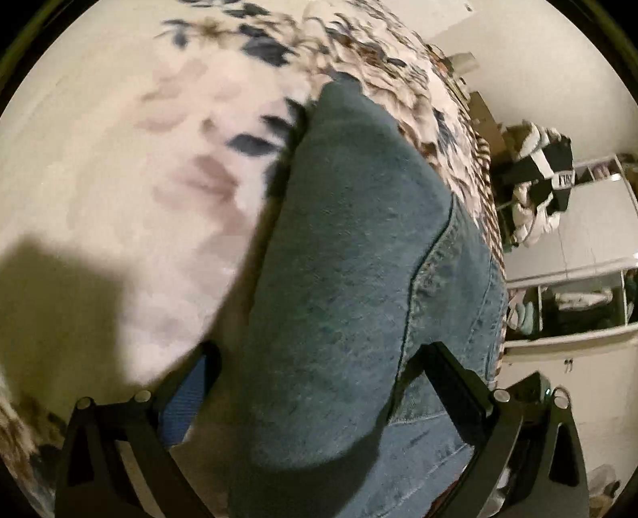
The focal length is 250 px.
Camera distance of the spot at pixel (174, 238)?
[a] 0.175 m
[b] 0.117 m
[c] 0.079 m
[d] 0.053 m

c

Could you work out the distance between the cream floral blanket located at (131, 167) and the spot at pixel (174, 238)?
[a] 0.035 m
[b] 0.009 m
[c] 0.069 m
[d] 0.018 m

a

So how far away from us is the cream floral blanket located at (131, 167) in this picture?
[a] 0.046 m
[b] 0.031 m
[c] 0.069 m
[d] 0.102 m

c

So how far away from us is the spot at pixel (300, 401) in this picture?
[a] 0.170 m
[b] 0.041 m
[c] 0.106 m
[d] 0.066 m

d

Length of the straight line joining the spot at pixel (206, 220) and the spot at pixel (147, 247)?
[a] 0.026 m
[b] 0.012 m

a

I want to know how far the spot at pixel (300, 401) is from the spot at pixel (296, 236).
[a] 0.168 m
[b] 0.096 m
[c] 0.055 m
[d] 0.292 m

c

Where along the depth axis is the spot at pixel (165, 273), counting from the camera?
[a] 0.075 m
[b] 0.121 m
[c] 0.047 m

a

